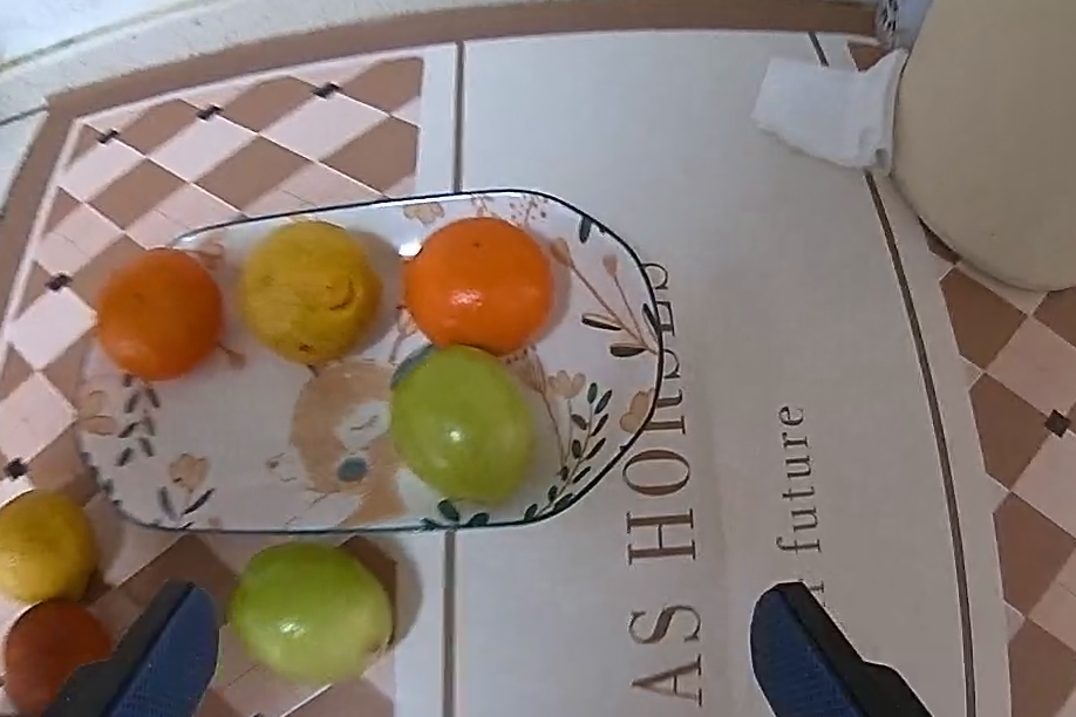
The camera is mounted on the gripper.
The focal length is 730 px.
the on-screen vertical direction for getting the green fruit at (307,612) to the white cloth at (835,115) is up
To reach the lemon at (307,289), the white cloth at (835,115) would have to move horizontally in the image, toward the left.
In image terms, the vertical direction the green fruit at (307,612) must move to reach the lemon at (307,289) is up.
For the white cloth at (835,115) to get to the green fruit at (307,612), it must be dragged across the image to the left.
